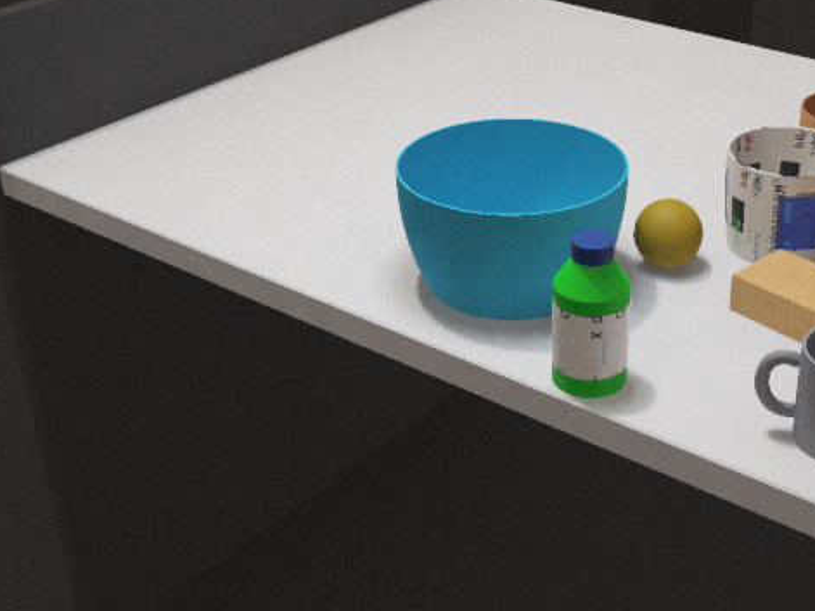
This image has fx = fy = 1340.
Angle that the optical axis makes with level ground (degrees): 30
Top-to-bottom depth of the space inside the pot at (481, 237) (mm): 96
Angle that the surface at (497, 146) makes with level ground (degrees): 86
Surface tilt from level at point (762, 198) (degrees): 88
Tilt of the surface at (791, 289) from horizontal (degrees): 2
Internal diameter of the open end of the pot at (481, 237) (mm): 177
